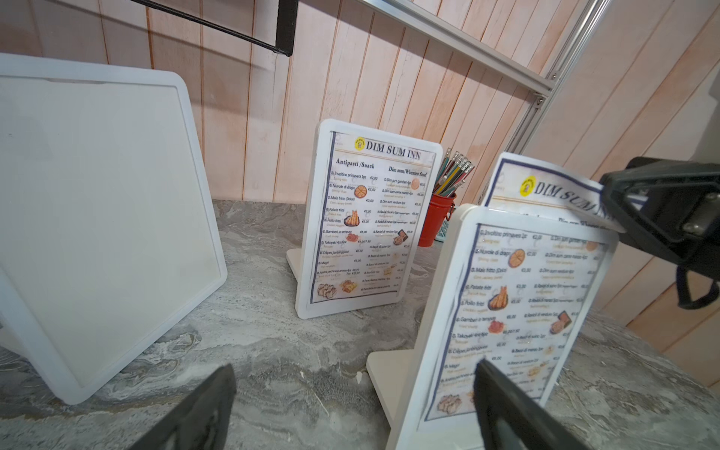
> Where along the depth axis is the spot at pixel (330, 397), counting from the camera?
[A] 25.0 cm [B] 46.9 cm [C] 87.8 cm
A
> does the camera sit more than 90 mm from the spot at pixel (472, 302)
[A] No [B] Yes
B
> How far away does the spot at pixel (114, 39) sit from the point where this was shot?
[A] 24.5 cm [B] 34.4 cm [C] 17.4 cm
B
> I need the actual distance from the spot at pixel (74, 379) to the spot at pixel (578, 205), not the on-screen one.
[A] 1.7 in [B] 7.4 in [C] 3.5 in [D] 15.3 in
D
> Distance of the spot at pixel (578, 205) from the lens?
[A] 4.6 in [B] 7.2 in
B
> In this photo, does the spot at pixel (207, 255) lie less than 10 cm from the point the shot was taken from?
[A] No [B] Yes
A
